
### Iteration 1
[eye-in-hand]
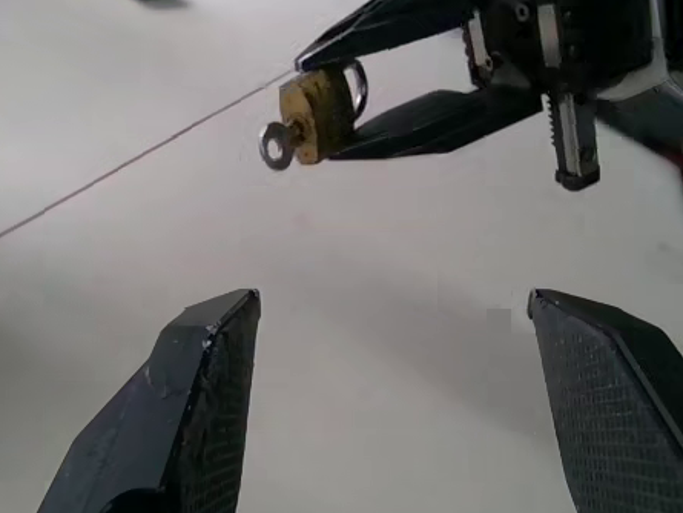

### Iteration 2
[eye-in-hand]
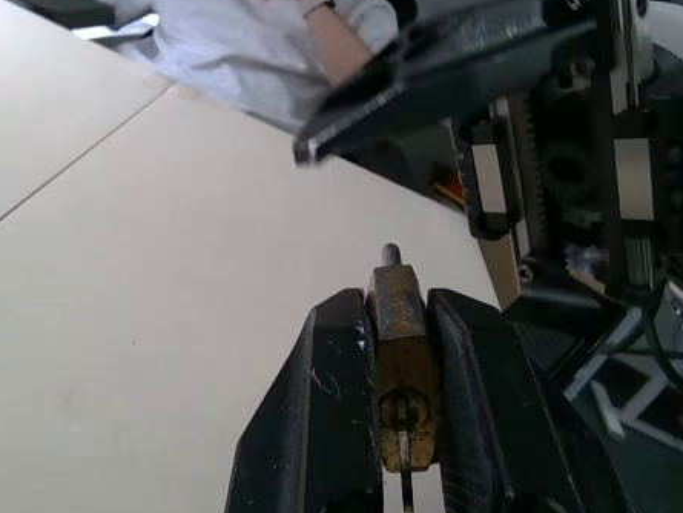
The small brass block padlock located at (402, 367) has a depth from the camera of 3.4in.
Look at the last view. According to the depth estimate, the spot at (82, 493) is 9.5in from the camera.
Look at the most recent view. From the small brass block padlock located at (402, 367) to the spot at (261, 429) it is 1.0in.
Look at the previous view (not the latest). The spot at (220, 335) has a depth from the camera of 3.1in.
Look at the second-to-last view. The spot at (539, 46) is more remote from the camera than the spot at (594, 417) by 4.2in.
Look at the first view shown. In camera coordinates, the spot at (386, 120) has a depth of 7.6in.
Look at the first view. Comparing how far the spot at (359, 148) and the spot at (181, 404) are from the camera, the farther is the spot at (359, 148).
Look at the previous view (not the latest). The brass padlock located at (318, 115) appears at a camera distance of 6.9in.
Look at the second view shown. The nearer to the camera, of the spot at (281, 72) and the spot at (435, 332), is the spot at (435, 332).
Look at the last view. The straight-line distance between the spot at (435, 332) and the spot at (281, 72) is 36.5in.
